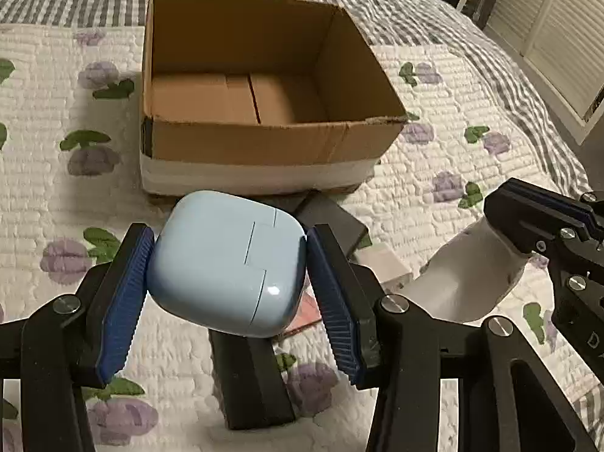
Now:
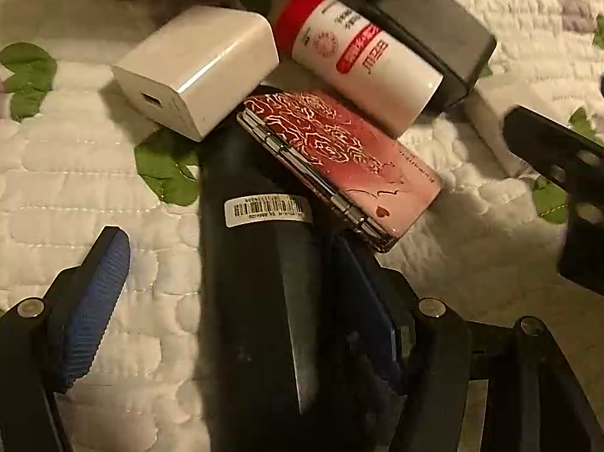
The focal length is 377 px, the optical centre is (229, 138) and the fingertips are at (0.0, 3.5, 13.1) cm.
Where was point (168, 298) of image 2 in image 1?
[197, 359]
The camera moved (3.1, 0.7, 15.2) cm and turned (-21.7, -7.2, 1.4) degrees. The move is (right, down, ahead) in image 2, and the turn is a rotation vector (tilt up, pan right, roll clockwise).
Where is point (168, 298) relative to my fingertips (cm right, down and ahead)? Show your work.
In image 1: (197, 359)
Lens distortion: too large to triangulate
Estimated depth ≈ 11.1 cm
Right of the camera ≈ -1.9 cm
Down from the camera ≈ 5.1 cm
From the fingertips = (right, down, depth) - fingertips = (-1.9, 5.1, 11.1) - (0.0, 3.5, 13.1) = (-1.9, 1.6, -2.0) cm
Between the fingers? maybe
